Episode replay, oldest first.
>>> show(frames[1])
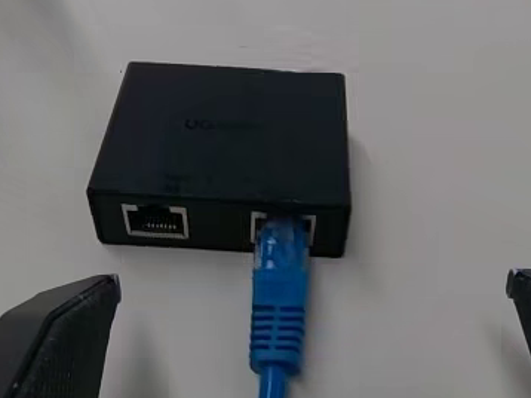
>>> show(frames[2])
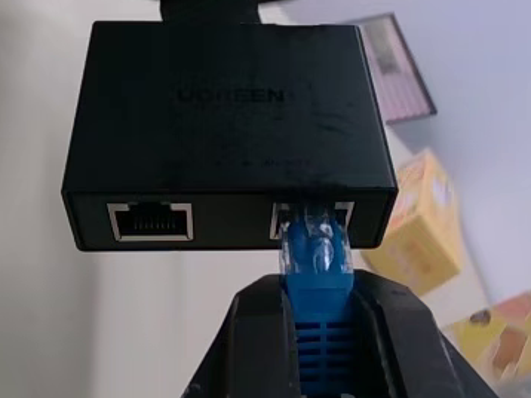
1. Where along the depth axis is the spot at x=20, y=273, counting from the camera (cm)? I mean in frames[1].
12.7 centimetres
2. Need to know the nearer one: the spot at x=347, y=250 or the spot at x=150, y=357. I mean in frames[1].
The spot at x=150, y=357
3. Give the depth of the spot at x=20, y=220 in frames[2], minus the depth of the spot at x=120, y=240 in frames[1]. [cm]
8.5 centimetres
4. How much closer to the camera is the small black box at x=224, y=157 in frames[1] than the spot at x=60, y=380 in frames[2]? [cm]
6.2 centimetres
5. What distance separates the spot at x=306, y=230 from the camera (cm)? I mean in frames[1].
12.6 centimetres
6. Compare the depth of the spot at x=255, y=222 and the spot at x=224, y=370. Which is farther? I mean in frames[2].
The spot at x=255, y=222
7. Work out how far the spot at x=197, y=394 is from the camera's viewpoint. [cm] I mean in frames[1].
11.1 centimetres
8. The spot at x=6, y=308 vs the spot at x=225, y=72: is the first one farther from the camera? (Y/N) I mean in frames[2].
Y
